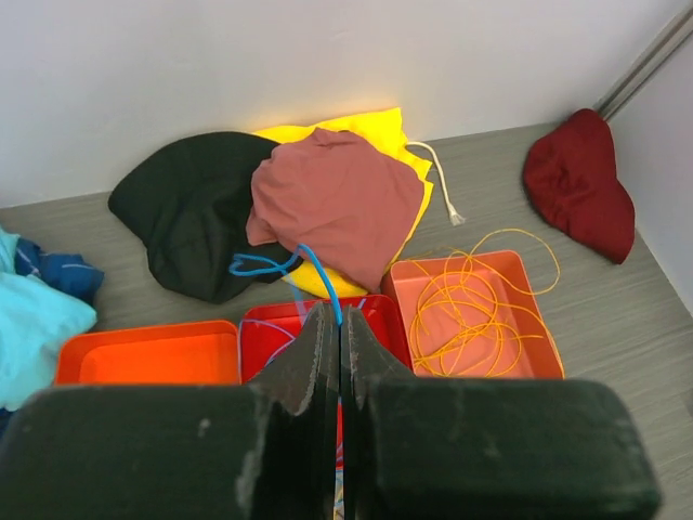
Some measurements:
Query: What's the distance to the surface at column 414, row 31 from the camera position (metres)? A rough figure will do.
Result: 0.49 metres.
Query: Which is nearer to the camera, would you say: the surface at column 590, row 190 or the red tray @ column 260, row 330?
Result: The red tray @ column 260, row 330.
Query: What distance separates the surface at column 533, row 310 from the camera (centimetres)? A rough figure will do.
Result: 55 centimetres.
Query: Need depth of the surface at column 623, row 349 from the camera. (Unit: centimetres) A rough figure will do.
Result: 60 centimetres.
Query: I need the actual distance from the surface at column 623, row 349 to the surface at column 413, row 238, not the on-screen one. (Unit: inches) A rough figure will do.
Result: 13 inches.
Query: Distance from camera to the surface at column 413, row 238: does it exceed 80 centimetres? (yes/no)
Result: No.
